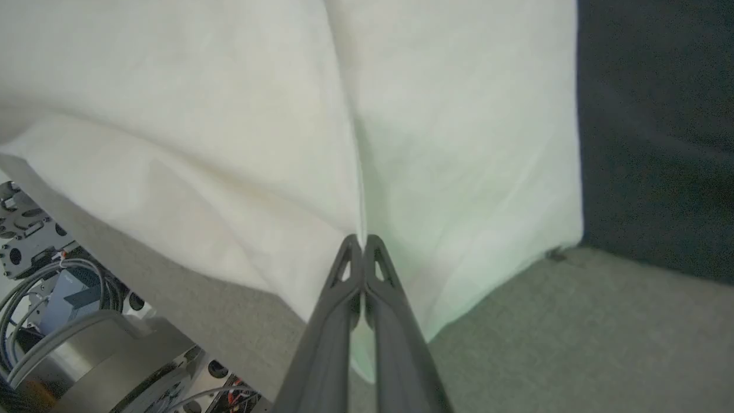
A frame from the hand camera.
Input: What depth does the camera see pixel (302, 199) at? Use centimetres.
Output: 12.4 centimetres.
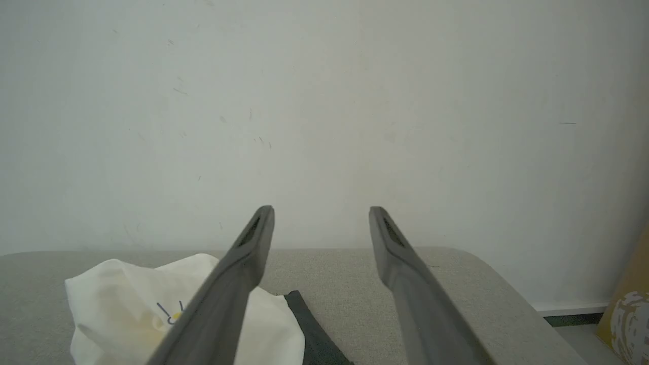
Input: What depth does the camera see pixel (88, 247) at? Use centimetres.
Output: 67.2 centimetres.
